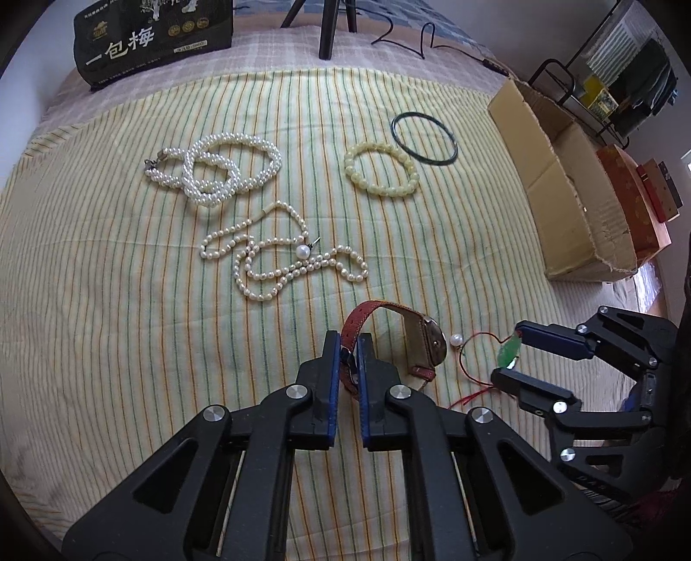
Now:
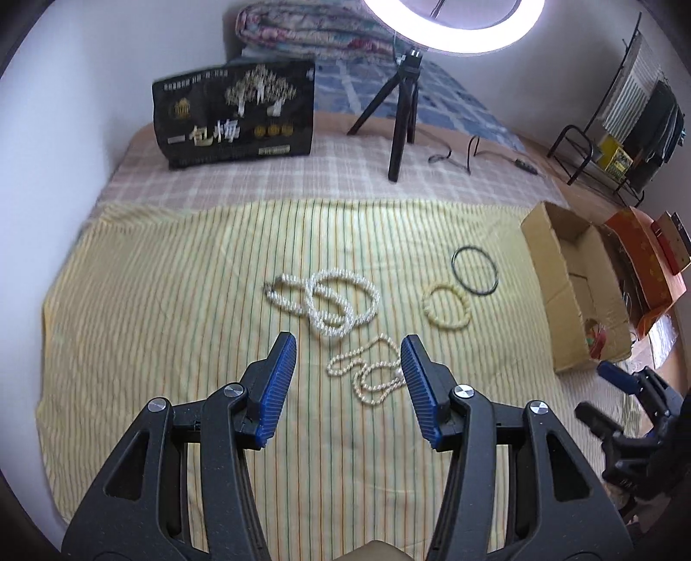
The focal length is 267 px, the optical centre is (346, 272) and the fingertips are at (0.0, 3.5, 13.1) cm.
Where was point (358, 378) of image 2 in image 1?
[241, 261]
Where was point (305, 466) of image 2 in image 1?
[174, 395]
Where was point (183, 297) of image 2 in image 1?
[71, 200]
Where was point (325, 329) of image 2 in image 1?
[197, 196]
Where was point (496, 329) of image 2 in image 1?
[457, 206]
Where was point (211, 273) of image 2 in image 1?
[100, 167]
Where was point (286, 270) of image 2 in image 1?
[173, 144]
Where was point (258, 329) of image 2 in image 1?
[130, 213]
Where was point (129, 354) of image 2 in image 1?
[26, 277]
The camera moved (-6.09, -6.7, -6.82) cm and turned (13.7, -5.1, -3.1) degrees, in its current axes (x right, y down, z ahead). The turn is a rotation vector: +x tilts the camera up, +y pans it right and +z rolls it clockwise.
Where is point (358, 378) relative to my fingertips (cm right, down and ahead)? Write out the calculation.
In image 1: (241, 261)
Lens distortion: small
Without the rotation = (241, 261) rotated by (-13.7, 5.1, 3.1) degrees = (265, 320)
Shift in x = 265 − 358 = -93 px
Pixels from centre = 265 − 346 = -81 px
Depth = (focal length × move right − pixels from centre × move ahead) ÷ shift = (267 × (-6.09) − (-81) × (-6.82)) ÷ (-93) = (-1626.03 − 552.42) ÷ (-93) = -2178.45 ÷ (-93) = 23.4 cm
Right of the camera ≈ 1.1 cm
Down from the camera ≈ 9.9 cm
Offset = (right, down, depth) − fingertips = (1.1, 9.9, 23.4) − (0.0, 3.5, 13.1) = (1.1, 6.4, 10.3) cm
Between the fingers? no
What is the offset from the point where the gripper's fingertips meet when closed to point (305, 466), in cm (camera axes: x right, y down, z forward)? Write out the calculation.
In image 1: (174, 395)
Lens distortion: too large to triangulate
Depth ≈ 17.7 cm
Right of the camera ≈ -3.5 cm
Down from the camera ≈ 16.2 cm
Offset = (right, down, depth) − fingertips = (-3.5, 16.2, 17.7) − (0.0, 3.5, 13.1) = (-3.5, 12.7, 4.6) cm
Between the fingers? no
